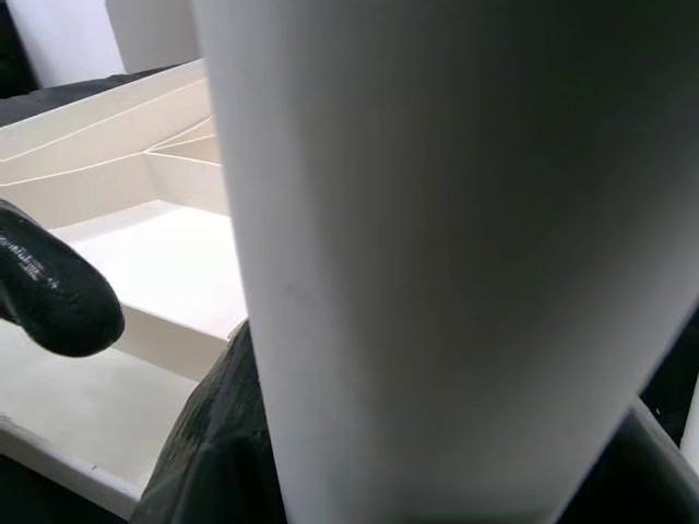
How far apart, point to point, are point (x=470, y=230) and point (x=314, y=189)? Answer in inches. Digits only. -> 0.7
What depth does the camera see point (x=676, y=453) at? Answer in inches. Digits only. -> 2.4
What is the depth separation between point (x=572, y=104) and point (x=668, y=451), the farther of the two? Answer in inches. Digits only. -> 0.8
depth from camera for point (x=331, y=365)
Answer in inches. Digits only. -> 2.2
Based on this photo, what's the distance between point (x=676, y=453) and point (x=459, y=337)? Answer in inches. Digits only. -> 1.6
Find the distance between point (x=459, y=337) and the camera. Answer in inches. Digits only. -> 2.0
